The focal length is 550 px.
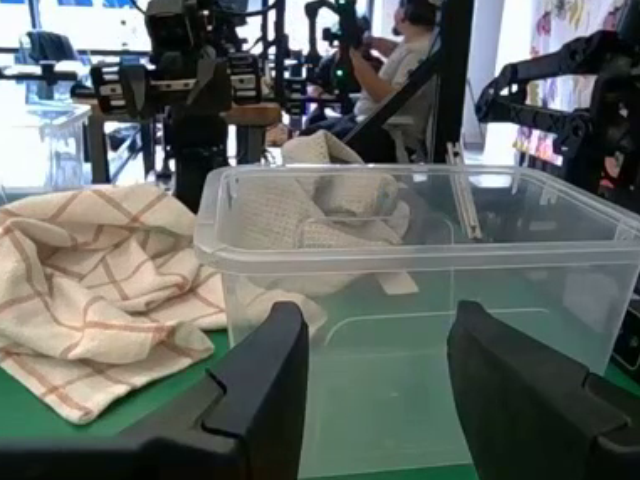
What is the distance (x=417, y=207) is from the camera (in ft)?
1.508

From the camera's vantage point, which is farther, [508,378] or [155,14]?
[155,14]

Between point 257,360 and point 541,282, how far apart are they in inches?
9.27

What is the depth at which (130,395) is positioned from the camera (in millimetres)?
393

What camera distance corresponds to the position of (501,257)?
10.32 inches

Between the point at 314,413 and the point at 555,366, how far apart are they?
25.1cm

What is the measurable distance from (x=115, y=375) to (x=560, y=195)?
0.352 metres

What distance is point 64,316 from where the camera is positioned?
1.441ft

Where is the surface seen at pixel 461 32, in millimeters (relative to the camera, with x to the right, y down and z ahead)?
(225, -330, 859)

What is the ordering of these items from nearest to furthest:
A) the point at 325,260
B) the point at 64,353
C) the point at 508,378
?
the point at 508,378 → the point at 325,260 → the point at 64,353

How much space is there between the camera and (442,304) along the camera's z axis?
27.9cm

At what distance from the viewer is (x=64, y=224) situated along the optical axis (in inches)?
21.65

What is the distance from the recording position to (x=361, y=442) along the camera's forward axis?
0.328m

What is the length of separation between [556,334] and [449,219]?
0.613ft

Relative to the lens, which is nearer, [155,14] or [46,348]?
[46,348]

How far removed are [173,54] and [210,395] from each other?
0.601 m

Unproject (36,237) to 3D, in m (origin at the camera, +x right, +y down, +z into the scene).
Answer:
(-0.271, -0.002, 0.520)

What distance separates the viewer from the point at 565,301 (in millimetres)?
286

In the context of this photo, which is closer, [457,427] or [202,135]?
[457,427]

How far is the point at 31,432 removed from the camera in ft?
1.186

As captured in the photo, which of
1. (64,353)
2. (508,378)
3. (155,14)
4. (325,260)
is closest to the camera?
(508,378)

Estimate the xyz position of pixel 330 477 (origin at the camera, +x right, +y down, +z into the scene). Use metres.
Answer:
(0.006, 0.147, 0.336)

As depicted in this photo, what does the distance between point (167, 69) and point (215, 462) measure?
2.039 ft
